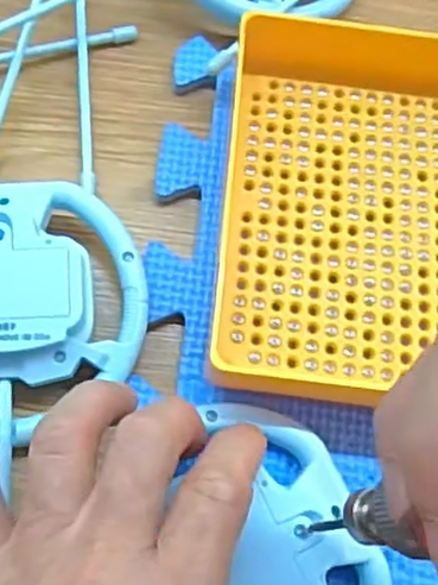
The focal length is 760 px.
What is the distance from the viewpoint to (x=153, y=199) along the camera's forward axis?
1.056ft

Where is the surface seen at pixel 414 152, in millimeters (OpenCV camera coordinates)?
(81, -58, 324)

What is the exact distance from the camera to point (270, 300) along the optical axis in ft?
0.959

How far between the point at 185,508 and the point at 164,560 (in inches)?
0.66

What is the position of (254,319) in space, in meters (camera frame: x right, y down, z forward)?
(0.013, 0.010, 0.289)

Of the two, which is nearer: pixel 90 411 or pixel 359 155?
pixel 90 411

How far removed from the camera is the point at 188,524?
20.8 centimetres

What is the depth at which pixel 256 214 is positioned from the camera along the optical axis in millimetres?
304

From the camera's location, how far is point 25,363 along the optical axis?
0.880ft

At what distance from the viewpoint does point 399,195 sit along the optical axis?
31.5 cm

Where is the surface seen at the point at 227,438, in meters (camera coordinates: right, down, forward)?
(0.002, 0.046, 0.242)

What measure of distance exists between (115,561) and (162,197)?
163 millimetres

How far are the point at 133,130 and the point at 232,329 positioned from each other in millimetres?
107

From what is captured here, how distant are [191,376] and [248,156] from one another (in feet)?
0.305

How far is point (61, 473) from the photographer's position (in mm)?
211

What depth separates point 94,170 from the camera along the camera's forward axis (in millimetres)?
319

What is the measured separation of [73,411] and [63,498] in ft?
0.082

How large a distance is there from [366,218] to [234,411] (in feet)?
0.313

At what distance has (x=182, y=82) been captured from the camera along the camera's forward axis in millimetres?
335
